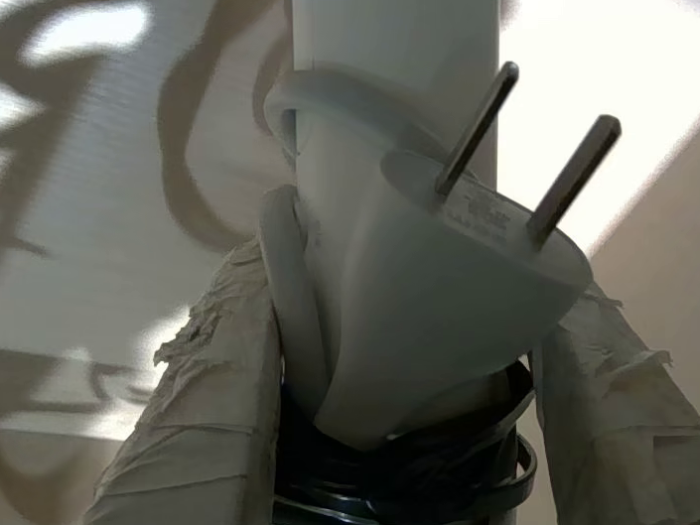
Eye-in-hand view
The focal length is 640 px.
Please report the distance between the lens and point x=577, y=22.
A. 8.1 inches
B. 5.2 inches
A. 8.1 inches
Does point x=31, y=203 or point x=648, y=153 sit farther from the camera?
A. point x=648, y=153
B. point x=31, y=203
A. point x=648, y=153
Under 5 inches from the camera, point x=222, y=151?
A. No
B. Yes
A. No
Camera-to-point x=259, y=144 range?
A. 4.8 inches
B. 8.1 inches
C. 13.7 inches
B. 8.1 inches
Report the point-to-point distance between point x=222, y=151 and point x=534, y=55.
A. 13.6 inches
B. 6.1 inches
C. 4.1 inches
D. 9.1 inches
C. 4.1 inches
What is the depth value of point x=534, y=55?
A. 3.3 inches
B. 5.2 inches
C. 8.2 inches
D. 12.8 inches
C. 8.2 inches
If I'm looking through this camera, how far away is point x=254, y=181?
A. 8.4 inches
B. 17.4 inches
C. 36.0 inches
A. 8.4 inches
